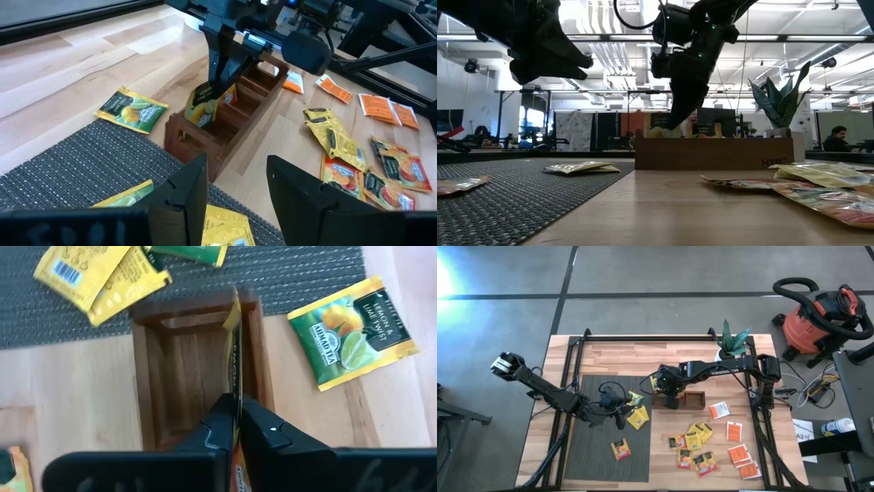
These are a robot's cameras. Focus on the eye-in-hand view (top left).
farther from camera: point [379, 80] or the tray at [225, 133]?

point [379, 80]

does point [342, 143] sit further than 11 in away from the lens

yes

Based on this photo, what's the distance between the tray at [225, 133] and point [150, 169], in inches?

4.5 in

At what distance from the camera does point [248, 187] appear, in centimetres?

27.7 cm

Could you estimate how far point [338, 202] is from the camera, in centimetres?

6.3 cm

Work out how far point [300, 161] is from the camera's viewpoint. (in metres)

0.331 m

